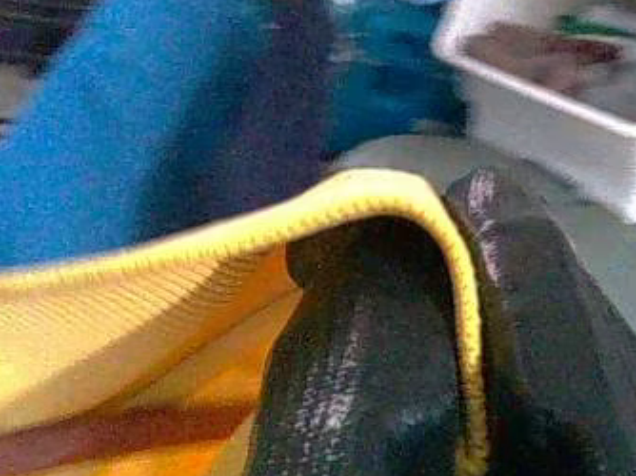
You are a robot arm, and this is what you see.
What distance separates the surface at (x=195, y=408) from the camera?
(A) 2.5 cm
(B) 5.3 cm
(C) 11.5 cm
C
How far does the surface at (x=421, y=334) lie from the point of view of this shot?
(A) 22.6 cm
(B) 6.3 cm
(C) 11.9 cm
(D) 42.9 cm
B
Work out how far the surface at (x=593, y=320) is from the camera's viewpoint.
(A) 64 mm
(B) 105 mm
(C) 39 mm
A
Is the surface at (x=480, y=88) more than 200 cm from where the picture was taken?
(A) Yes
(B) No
B
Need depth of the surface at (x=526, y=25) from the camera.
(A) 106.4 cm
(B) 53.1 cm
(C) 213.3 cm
A
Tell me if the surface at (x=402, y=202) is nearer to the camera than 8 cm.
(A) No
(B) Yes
B
